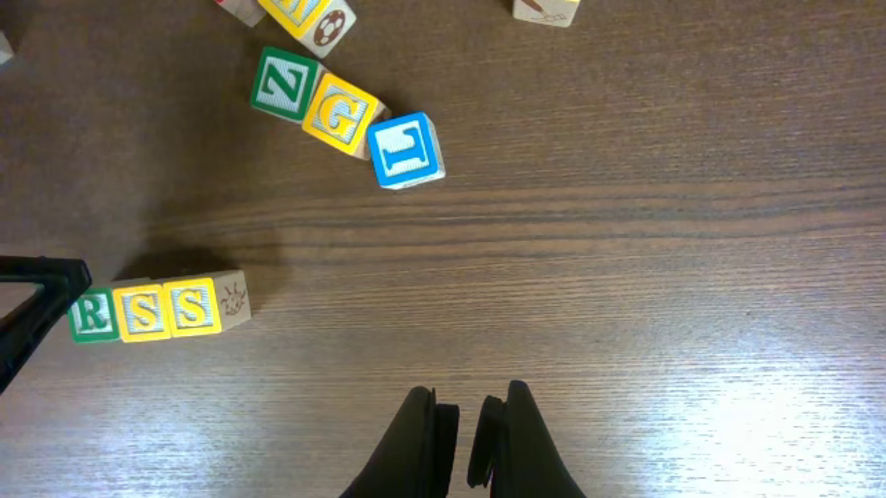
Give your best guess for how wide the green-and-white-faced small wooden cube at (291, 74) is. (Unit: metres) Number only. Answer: 0.031
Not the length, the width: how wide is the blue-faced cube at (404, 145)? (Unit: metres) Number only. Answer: 0.033
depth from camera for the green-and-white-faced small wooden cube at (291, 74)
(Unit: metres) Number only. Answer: 0.220
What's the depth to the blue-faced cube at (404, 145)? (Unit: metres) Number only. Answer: 0.217
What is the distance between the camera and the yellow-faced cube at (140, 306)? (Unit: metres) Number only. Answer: 0.243
